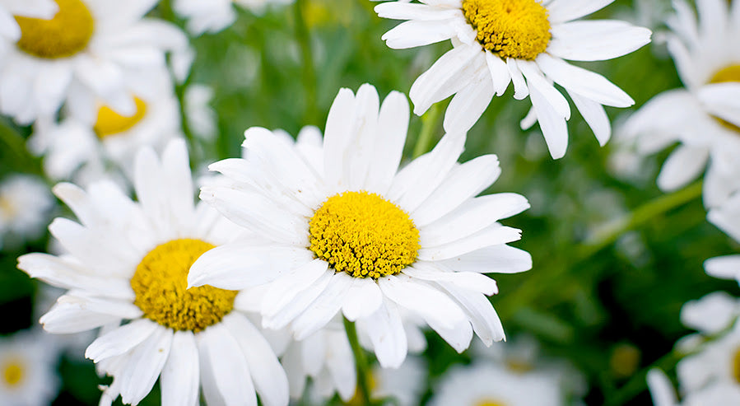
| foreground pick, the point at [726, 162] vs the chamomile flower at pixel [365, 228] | chamomile flower at pixel [365, 228] |
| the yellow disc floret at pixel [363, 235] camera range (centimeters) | 17.3 |
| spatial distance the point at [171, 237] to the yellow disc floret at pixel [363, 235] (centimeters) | 4.3 |
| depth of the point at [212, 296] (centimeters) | 18.0 |
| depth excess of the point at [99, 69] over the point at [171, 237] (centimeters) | 4.6 |
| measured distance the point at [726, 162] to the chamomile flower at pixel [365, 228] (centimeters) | 10.6 |
